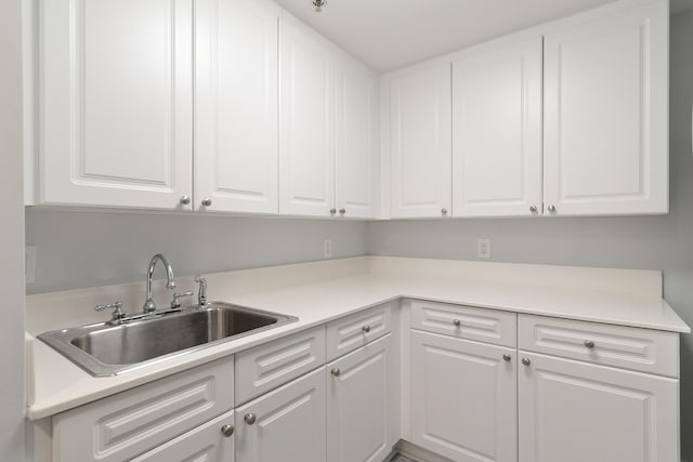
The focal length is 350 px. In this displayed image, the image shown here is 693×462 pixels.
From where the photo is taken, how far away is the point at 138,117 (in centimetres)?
113

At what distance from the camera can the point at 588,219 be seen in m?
1.93

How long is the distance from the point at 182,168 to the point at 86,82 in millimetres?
357

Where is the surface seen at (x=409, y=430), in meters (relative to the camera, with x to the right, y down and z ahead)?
(0.33, 1.05, 1.84)

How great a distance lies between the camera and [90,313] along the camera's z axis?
128cm

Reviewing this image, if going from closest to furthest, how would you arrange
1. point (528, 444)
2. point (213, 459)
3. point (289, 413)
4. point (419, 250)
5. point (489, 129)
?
point (213, 459)
point (289, 413)
point (528, 444)
point (489, 129)
point (419, 250)

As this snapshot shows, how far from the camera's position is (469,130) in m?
2.01

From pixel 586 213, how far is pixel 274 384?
1.61 meters

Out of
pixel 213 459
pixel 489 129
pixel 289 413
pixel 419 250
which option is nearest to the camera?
pixel 213 459

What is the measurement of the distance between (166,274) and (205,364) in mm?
673

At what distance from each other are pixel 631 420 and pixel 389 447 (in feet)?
3.43

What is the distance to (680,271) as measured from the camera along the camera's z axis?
67.7 inches

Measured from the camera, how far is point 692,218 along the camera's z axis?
1.70 m

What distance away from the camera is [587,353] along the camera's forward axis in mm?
1388

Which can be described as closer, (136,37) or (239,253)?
(136,37)

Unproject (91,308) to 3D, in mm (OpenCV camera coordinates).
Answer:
(-937, 286, 1278)

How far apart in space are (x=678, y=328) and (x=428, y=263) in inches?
53.7

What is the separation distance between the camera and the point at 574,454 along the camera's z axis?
1.41 meters

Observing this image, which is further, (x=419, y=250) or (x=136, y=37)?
(x=419, y=250)

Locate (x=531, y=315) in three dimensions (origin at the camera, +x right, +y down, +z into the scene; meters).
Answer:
(0.80, 0.37, 1.51)

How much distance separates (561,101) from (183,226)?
1926 mm

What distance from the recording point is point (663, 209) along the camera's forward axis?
1.51 metres

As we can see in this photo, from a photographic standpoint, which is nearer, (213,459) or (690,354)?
(213,459)
